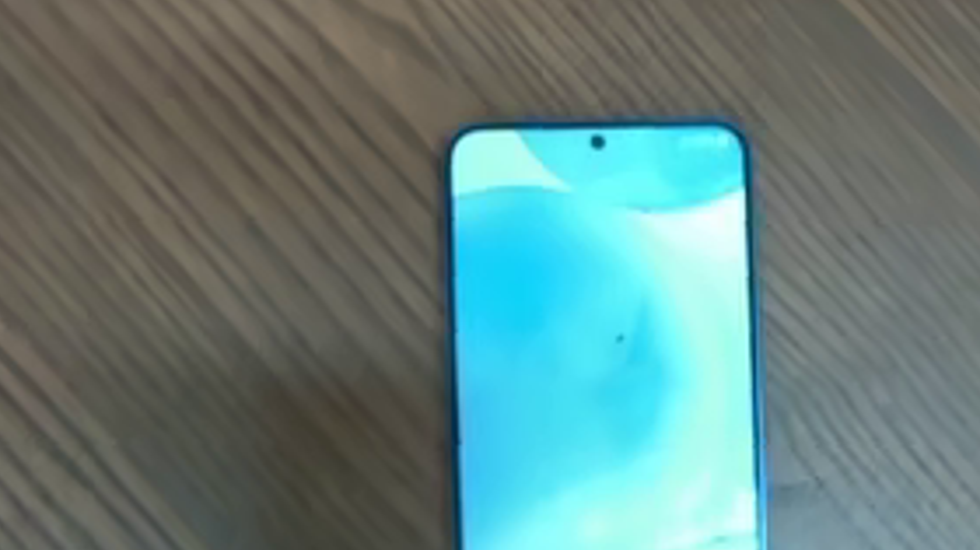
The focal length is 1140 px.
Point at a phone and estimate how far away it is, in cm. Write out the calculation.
Position in the image: (610, 446)
Opposite edges: (454, 452), (766, 446)
Size in the image = √((766 − 454)² + (452 − 446)²) = 312 px
True size ≈ 7.6 cm
Distance from the camera = focal length × true size / size in the image = 1140 × 7.6 / 312 = 27.8 cm
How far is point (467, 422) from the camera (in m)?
0.275
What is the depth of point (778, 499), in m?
0.288
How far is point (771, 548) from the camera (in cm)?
28.8
